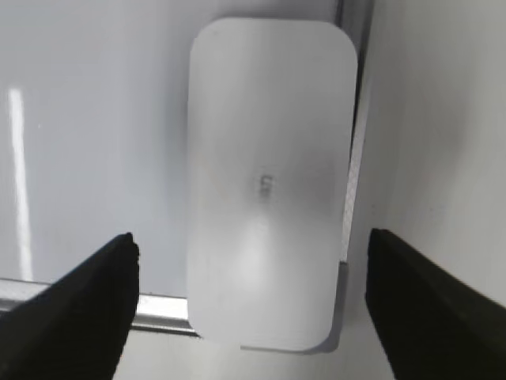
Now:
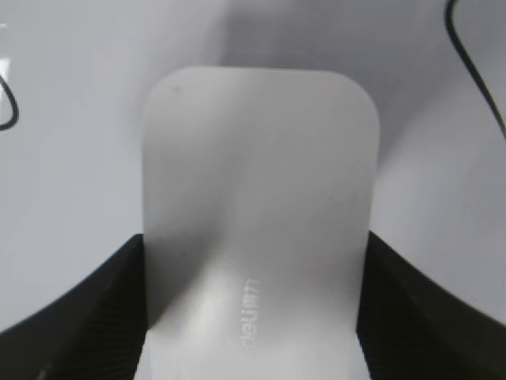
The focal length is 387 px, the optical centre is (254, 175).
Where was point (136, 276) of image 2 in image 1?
on the gripper
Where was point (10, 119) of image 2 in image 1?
out of view
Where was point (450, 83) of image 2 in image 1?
out of view
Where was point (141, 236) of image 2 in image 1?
on the gripper
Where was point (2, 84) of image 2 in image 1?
out of view
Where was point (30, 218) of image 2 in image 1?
out of view
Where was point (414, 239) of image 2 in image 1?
out of view
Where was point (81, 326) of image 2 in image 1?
on the gripper
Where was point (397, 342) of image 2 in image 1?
on the gripper
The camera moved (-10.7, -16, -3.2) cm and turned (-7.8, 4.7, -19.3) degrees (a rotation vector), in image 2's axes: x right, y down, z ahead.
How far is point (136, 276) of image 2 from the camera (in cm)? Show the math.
Same point in image 1: it moves with the camera, so can't triangulate
Depth by eye ≈ 9.8 cm
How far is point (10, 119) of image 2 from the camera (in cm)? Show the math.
Same point in image 1: out of view, so can't triangulate
Depth by eye ≈ 17.2 cm
